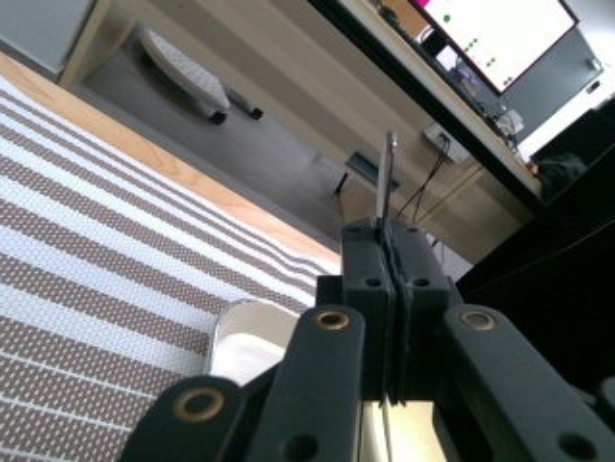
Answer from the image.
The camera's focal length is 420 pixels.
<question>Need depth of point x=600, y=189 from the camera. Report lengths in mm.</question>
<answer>Roughly 1145 millimetres from the viewpoint.</answer>
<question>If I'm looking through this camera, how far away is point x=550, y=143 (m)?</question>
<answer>2.024 metres from the camera.</answer>
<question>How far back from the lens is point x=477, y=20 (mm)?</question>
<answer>I'd say 1453 millimetres.</answer>
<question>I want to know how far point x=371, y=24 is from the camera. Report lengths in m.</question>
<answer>Somewhere near 1.054 metres.</answer>
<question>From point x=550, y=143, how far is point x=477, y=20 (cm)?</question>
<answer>Just about 90.1 centimetres.</answer>
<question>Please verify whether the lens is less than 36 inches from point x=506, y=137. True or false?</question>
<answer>False.</answer>
